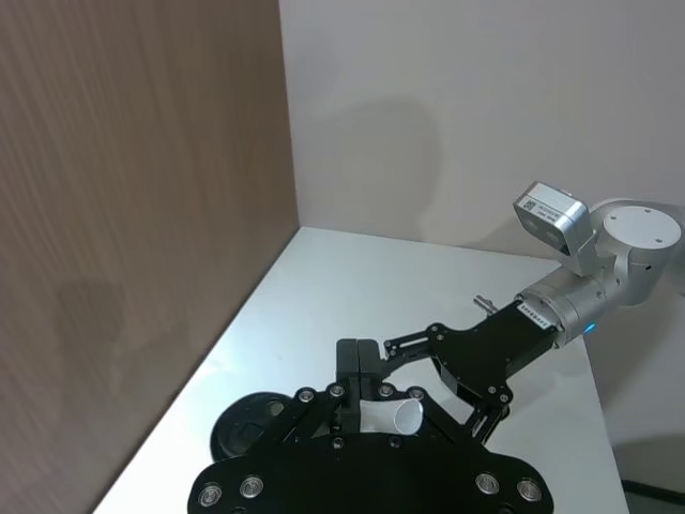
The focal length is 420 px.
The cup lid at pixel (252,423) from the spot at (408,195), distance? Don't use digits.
Fifty-one centimetres
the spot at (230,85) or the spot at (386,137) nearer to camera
The spot at (230,85)
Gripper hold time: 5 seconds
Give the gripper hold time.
5 seconds
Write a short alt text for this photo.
Two robot arms with black grippers meet over a white table beside a brown panel.
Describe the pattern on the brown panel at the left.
wood grain
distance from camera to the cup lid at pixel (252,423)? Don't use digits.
Thirty-seven centimetres
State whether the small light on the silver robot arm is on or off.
on
